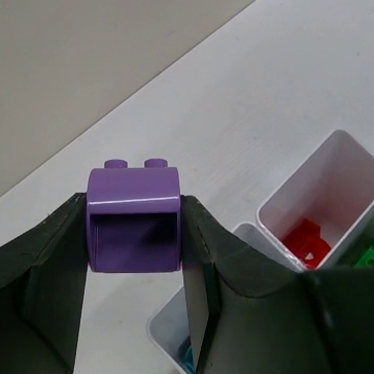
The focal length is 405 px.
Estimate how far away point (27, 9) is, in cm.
35.7
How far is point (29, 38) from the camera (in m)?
0.375
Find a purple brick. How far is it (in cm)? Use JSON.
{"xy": [134, 220], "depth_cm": 14.1}
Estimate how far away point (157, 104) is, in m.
0.503
